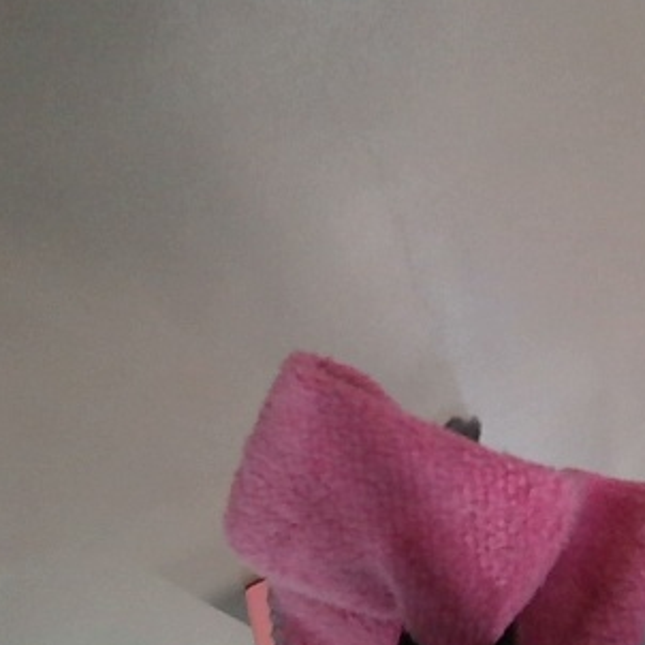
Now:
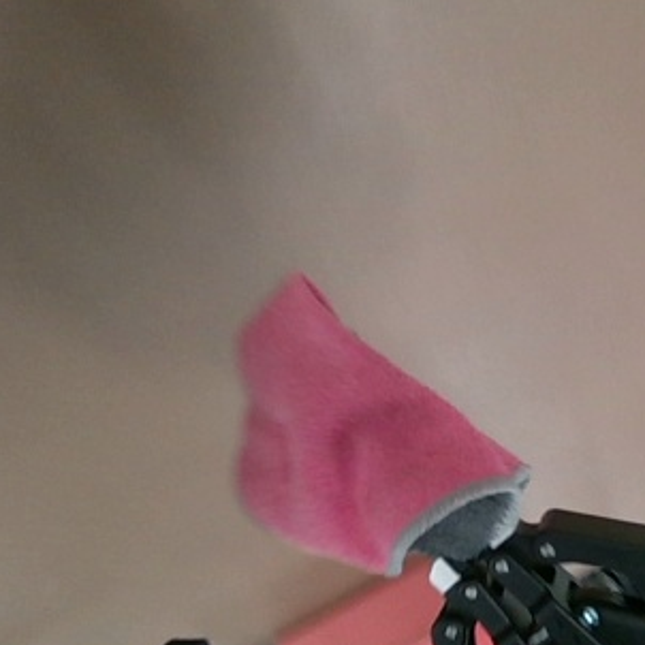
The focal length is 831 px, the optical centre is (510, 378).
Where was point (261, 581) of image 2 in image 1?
hidden
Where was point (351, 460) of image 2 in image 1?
moved
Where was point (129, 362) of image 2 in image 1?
[98, 266]
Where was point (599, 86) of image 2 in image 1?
out of view
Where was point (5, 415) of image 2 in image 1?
out of view
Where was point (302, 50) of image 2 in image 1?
out of view
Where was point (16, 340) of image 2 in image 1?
out of view
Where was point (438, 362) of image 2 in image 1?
[462, 289]
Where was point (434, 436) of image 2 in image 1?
moved
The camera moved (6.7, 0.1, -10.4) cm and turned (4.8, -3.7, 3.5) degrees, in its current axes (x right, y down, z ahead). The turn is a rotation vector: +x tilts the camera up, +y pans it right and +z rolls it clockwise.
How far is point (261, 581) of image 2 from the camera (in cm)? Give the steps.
Match in image 1: hidden, so can't triangulate
Estimated depth ≈ 87.6 cm
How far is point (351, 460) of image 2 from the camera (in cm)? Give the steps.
Match in image 1: it moved, so can't triangulate
Estimated depth ≈ 34.9 cm
